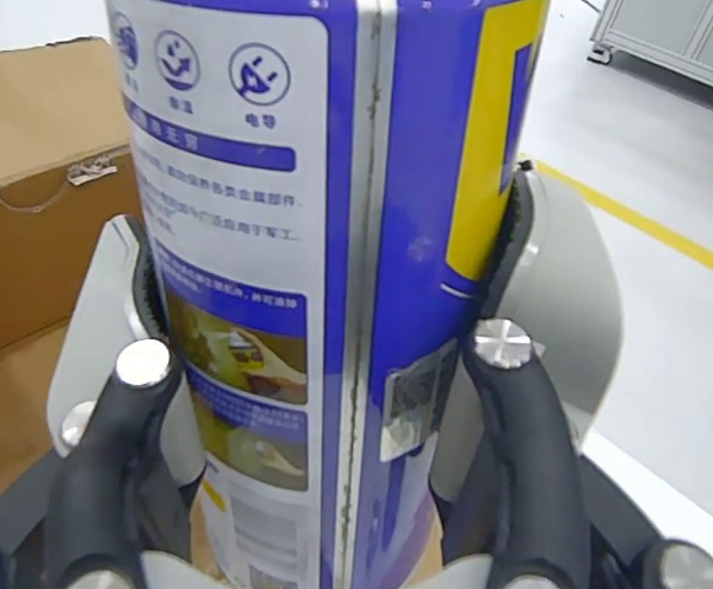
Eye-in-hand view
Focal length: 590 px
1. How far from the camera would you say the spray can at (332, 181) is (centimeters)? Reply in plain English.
7.4 cm from the camera.
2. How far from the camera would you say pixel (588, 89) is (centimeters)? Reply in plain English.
255.7 cm from the camera.
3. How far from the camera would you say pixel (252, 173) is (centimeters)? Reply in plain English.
7.3 cm from the camera.
